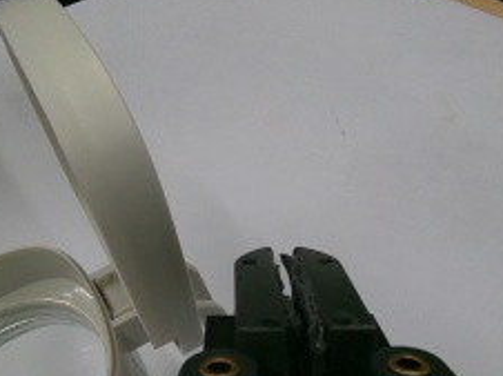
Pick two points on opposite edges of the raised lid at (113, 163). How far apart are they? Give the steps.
Physical size: about 1.7 cm
Edges: (74, 184), (145, 148)
Size in pixels = sqrt((145 - 74)^2 + (184 - 148)^2) = 80 px
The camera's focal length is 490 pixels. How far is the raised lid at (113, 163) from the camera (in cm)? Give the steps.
Distance = focal length * physical size / size in pixels = 490 * 1.7 / 80 = 10.4 cm
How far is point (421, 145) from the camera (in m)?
0.317
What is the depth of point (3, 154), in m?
0.361
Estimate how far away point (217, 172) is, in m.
0.323
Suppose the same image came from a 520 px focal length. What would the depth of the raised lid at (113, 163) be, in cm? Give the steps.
Distance = focal length * physical size / size in pixels = 520 * 1.7 / 80 = 11.1 cm
